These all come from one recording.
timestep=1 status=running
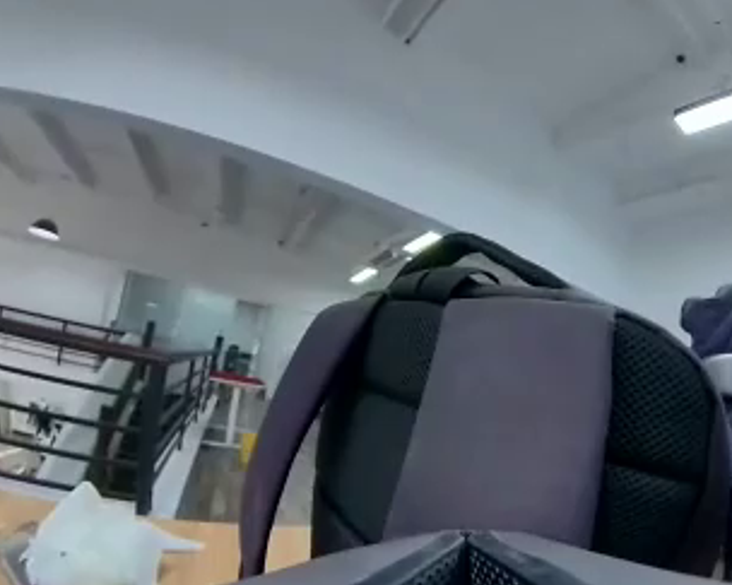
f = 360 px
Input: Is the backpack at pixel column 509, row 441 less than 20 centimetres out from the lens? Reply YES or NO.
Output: YES
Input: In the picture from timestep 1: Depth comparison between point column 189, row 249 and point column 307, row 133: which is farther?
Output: point column 189, row 249
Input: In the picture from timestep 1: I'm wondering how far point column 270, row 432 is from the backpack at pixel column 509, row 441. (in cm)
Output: 20.6
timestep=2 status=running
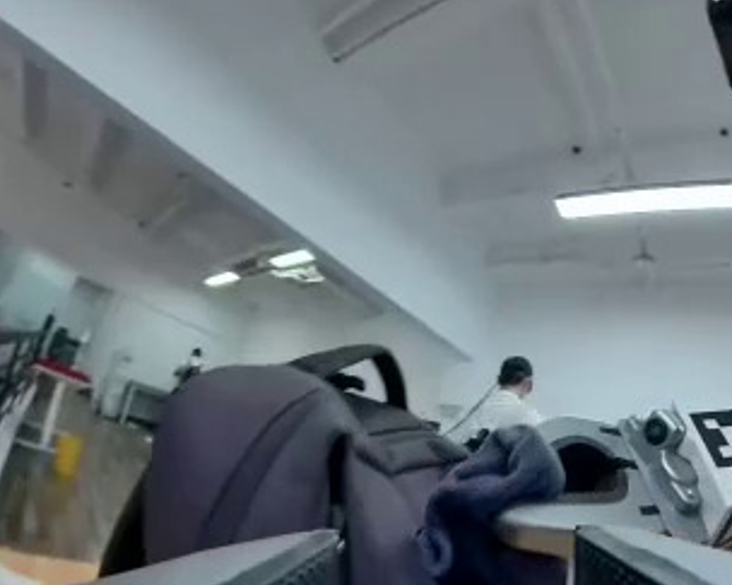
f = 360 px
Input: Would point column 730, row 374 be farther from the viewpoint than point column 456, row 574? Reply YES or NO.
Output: YES
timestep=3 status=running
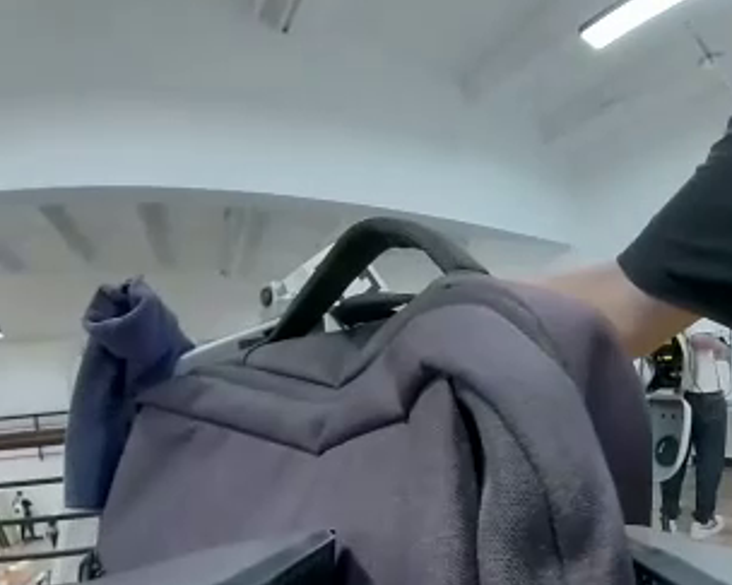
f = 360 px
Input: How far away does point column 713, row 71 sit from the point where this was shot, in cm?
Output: 179.1
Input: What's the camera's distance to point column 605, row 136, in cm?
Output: 291.4
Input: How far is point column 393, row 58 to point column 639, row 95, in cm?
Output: 198.9
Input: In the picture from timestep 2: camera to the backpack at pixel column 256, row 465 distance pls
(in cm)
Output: 16.2
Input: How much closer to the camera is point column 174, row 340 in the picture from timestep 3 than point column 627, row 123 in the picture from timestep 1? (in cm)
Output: 198.3
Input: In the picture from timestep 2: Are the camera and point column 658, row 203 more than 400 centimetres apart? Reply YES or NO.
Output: NO
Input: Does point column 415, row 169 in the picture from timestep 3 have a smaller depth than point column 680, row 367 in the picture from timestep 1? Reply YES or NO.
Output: NO
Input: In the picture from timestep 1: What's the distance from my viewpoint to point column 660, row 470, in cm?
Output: 9.9
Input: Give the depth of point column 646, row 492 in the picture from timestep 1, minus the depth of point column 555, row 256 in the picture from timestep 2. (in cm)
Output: -319.5
